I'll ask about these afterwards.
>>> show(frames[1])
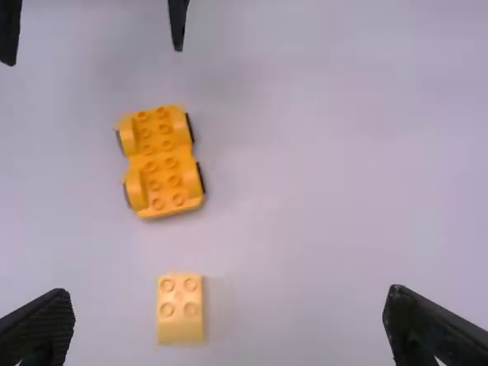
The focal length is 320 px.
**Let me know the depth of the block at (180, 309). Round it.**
9 inches

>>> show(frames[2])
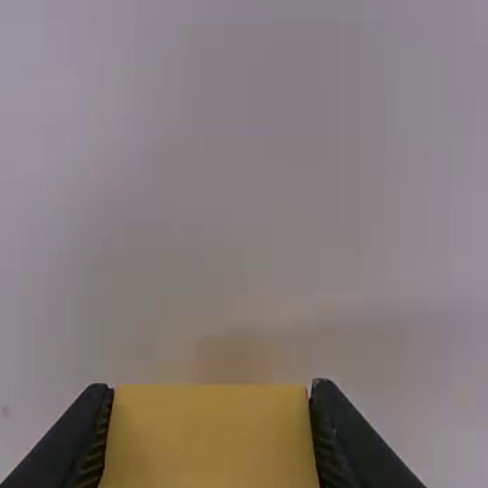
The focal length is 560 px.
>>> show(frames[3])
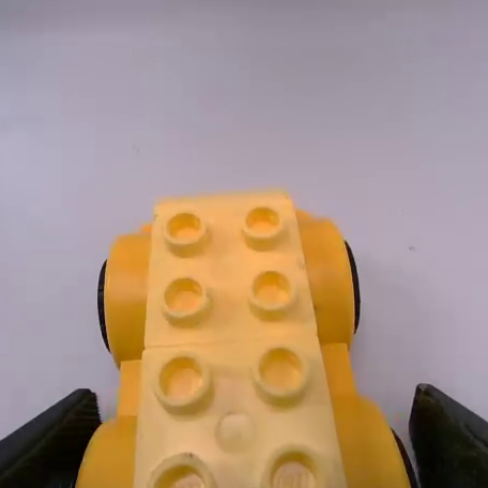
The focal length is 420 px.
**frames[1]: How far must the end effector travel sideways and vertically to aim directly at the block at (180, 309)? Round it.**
1 inch left, 4 inches down

